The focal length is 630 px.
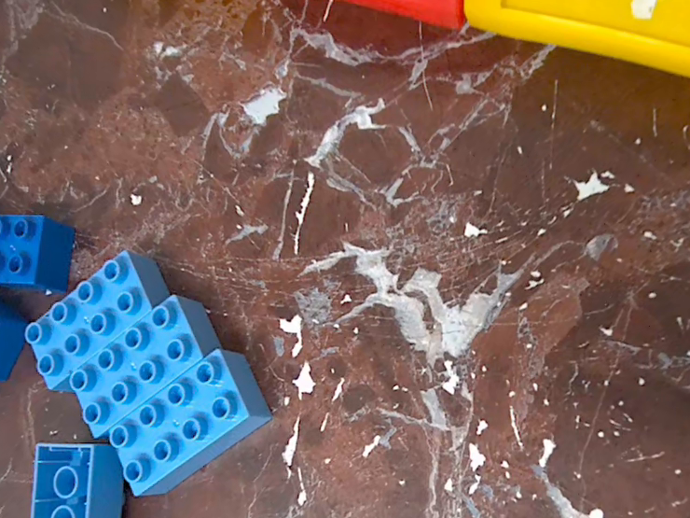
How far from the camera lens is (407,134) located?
0.938 feet

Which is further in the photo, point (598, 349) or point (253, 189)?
point (253, 189)

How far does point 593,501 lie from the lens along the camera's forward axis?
21.7 cm

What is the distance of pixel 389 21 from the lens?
30.3 centimetres

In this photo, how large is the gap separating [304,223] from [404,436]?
0.333 ft

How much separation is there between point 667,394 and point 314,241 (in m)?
0.161

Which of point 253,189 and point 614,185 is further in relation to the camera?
point 253,189

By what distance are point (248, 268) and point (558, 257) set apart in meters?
0.141

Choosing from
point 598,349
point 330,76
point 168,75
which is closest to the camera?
point 598,349

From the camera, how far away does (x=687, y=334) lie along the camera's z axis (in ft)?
0.714

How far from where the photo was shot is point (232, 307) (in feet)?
0.995

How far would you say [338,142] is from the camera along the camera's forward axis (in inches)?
11.79

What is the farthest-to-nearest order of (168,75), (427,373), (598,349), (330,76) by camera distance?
(168,75)
(330,76)
(427,373)
(598,349)

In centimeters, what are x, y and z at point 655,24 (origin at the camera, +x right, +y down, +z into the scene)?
(10.6, -7.4, 21.4)

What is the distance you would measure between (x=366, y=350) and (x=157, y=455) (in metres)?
0.098

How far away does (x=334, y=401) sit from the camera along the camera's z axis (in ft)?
0.889

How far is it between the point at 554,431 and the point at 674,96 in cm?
13.1

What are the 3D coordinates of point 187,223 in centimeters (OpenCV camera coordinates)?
(-7.2, -1.3, 32.4)

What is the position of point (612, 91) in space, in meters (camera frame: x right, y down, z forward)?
(0.108, -0.062, 0.252)

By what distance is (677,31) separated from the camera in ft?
0.691

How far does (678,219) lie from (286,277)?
16.7 cm

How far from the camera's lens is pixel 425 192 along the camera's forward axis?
27.6cm

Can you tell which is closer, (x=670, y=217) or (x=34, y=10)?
(x=670, y=217)
